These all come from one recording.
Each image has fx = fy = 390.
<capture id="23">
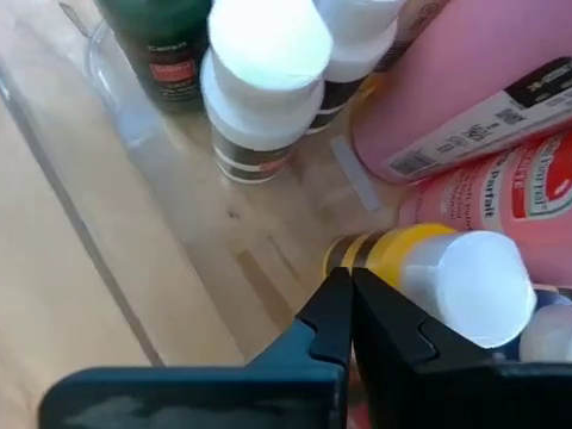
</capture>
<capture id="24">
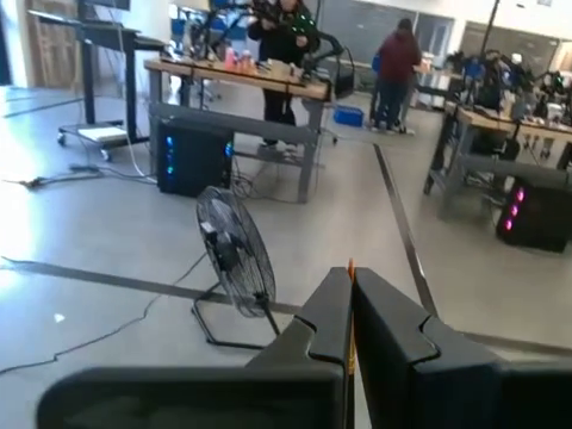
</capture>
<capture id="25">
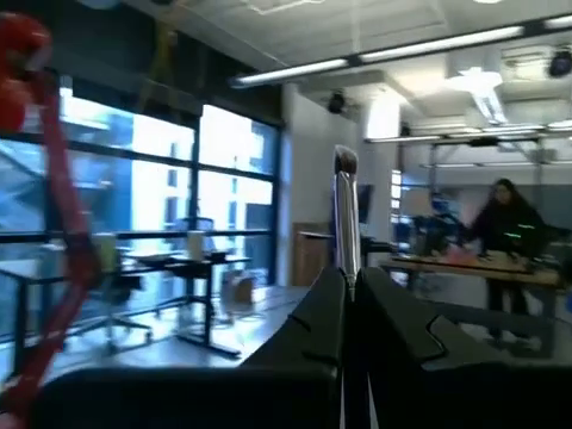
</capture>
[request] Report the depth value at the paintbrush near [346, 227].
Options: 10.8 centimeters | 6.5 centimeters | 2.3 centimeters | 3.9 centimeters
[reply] 10.8 centimeters
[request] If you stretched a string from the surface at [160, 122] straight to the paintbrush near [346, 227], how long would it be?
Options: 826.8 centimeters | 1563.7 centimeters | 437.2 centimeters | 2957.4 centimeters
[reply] 437.2 centimeters
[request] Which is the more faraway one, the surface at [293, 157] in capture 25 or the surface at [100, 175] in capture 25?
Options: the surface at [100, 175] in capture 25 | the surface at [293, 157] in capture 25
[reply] the surface at [293, 157] in capture 25
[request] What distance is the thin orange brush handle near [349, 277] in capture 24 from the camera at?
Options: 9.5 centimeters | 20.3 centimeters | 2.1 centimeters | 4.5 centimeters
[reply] 9.5 centimeters
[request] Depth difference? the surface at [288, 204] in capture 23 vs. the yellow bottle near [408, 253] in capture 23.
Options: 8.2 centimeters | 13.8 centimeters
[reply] 8.2 centimeters
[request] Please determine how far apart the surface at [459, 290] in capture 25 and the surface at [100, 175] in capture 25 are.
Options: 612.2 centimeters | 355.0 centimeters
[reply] 355.0 centimeters
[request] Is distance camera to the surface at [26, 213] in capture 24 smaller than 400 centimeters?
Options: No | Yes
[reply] Yes
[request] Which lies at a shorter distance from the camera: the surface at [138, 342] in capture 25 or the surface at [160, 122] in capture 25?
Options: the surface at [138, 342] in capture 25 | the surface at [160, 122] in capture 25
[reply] the surface at [138, 342] in capture 25
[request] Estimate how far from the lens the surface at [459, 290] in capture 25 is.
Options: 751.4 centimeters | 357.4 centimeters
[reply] 357.4 centimeters
